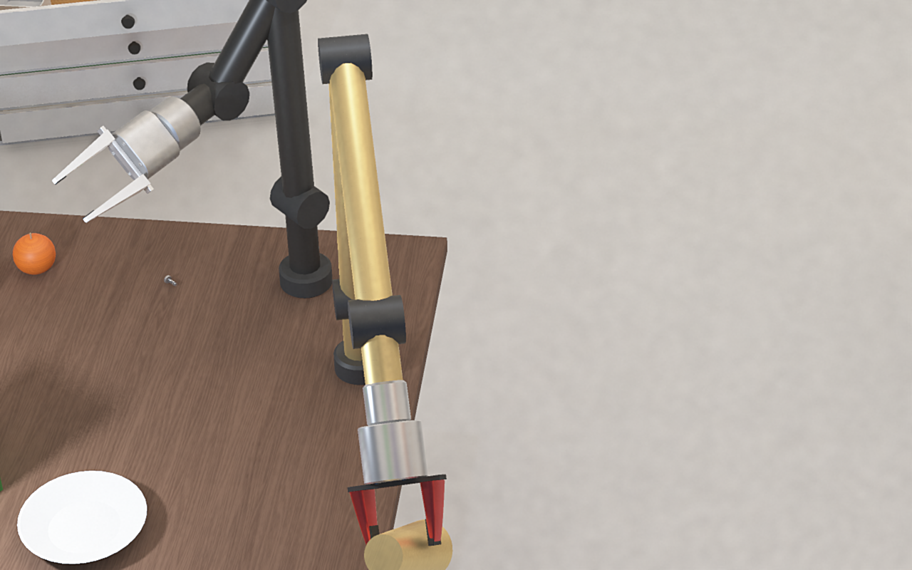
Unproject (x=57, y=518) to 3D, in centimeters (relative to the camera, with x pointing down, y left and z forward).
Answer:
(30.0, 51.3, 245.5)

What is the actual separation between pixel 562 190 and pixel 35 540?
6.257ft

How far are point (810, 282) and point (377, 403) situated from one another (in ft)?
6.15

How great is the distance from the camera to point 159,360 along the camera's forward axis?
8.857 ft

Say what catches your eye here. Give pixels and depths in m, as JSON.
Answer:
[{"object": "plate", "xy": [82, 516], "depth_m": 2.457}]

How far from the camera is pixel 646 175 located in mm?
4118

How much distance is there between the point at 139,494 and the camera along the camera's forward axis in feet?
8.07

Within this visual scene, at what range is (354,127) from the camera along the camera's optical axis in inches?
88.10

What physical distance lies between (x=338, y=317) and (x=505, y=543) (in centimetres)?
84.6

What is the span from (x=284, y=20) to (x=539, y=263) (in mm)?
1456

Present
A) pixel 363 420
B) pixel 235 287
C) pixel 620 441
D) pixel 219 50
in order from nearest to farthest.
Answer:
1. pixel 363 420
2. pixel 235 287
3. pixel 620 441
4. pixel 219 50

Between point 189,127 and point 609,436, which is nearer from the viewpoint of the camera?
point 189,127

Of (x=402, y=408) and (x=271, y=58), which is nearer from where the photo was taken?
(x=402, y=408)

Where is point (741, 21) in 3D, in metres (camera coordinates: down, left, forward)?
(-0.635, -0.689, 4.606)

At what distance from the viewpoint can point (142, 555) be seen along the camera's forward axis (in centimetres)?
240.8

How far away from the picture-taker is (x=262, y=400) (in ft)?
8.63

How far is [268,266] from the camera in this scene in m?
2.86

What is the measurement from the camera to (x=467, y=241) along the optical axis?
3.94 m
